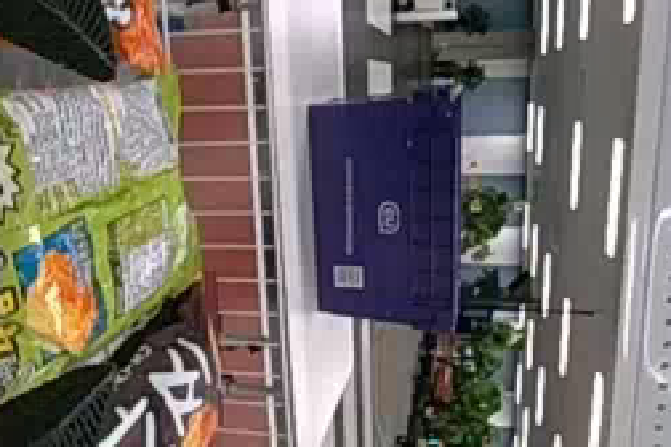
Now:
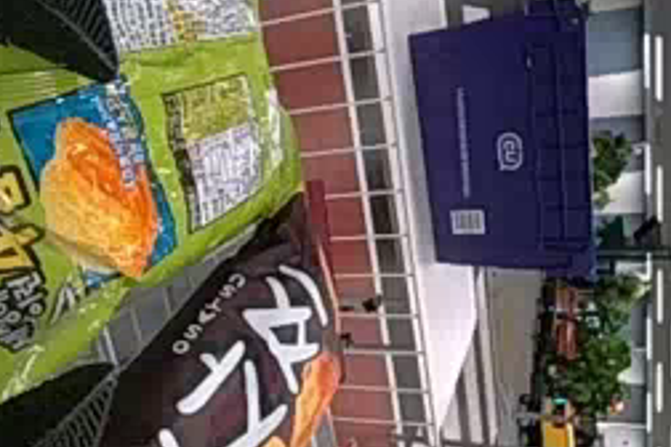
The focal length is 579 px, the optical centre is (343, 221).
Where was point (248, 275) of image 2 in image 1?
[154, 346]
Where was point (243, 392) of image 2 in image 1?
[144, 435]
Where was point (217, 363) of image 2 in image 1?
[127, 413]
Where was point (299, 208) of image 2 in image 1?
[196, 294]
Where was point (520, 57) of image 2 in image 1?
[402, 139]
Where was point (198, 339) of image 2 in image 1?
[114, 395]
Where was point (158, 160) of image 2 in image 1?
[100, 270]
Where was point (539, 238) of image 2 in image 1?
[409, 296]
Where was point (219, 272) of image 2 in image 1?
[131, 342]
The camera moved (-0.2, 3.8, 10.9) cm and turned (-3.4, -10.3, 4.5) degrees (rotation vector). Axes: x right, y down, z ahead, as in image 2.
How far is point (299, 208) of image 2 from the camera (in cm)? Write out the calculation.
Same point in image 1: (196, 294)
Lens distortion: small
Corrected for the turn = (196, 294) rotated by (3.4, 10.3, -4.5) degrees = (308, 265)
Shift in y = 265 − 208 = 57 px
Pixels from centre = 265 − 221 = 44 px
Depth = (focal length × move down − pixels from centre × move ahead) / shift = (579 × 3.8 − 44 × 10.9) / 57 = (2200.2 − 479.6) / 57 = 1720.6 / 57 = 30.2 cm
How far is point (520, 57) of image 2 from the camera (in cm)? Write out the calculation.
Same point in image 1: (402, 139)
Lens distortion: small
Corrected for the turn = (402, 139) rotated by (3.4, 10.3, -4.5) degrees = (503, 91)
Shift in y = 91 − 57 = 34 px
Pixels from centre = 91 − 221 = -130 px
Depth = (focal length × move down − pixels from centre × move ahead) / shift = (579 × 3.8 − (-130) × 10.9) / 34 = (2200.2 − (-1417)) / 34 = 3617.2 / 34 = 106.4 cm
